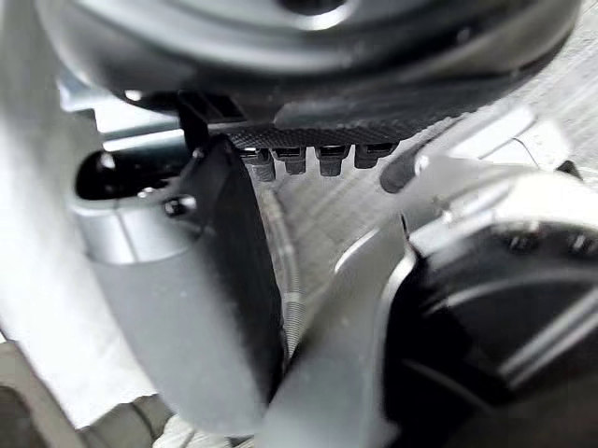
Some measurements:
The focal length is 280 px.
Depth-wise, the spot at pixel x=573, y=420 or the spot at pixel x=548, y=196: which comes first? Reply in plain English.
Answer:
I'd say the spot at pixel x=573, y=420.
please estimate depth for the spot at pixel x=355, y=415
I need it in centimetres. Reply in plain English.
Answer:
7.1 centimetres from the camera.
Which is farther out, the spot at pixel x=564, y=344 or the spot at pixel x=505, y=221? Reply in plain English.
Answer:
It would be the spot at pixel x=505, y=221.
Depth reading at the spot at pixel x=152, y=337 (centimetres)? Reply in plain English.
Answer:
Looks like 5.9 centimetres.
Please tell me the depth of the spot at pixel x=240, y=424 as seen from the camera. I need it in centimetres. Reply in plain English.
Answer:
It's roughly 7.6 centimetres from the lens.
From the spot at pixel x=152, y=337, how far is the spot at pixel x=564, y=344 (centimetres)? Reply in plain English.
Answer:
Roughly 10.4 centimetres in a straight line.
